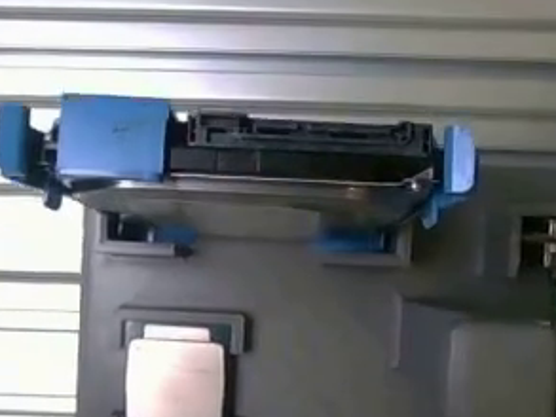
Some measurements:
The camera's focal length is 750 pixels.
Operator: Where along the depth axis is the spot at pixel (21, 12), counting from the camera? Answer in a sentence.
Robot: The spot at pixel (21, 12) lies at roughly 356 mm from the camera.
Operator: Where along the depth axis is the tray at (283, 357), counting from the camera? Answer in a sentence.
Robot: The tray at (283, 357) lies at roughly 330 mm from the camera.
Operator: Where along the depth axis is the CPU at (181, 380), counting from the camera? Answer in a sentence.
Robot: The CPU at (181, 380) lies at roughly 316 mm from the camera.
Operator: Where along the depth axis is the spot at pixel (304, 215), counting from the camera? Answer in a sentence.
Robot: The spot at pixel (304, 215) lies at roughly 233 mm from the camera.
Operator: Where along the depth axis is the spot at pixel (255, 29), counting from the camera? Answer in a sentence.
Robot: The spot at pixel (255, 29) lies at roughly 355 mm from the camera.
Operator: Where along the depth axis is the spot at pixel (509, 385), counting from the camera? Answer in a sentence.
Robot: The spot at pixel (509, 385) lies at roughly 193 mm from the camera.
